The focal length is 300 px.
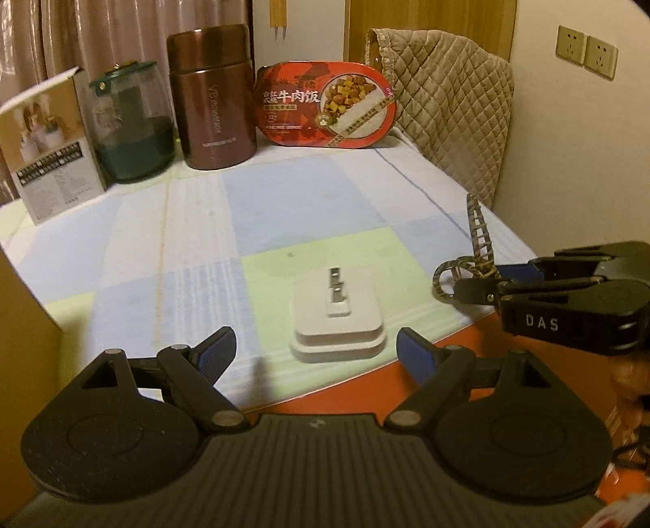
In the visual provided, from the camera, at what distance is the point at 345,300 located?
19.3 centimetres

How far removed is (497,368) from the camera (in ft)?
0.268

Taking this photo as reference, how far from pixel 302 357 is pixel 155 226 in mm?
222

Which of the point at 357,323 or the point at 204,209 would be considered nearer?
the point at 357,323

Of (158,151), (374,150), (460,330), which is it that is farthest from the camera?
(374,150)

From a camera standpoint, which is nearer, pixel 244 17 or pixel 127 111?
pixel 127 111

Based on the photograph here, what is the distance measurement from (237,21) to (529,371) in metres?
1.379

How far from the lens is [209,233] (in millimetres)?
289

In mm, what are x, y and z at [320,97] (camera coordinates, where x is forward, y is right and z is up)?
(394, 5, 231)

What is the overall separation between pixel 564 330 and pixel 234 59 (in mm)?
414

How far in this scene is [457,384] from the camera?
0.073 metres

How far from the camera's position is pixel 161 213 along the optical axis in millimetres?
316

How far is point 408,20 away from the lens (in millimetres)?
437

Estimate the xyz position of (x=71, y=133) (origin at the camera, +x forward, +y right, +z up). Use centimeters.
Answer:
(27.2, -32.1, 16.2)

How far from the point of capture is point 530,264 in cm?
18.2

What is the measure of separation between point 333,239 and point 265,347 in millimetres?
125

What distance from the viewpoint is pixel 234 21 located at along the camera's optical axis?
3.063 feet
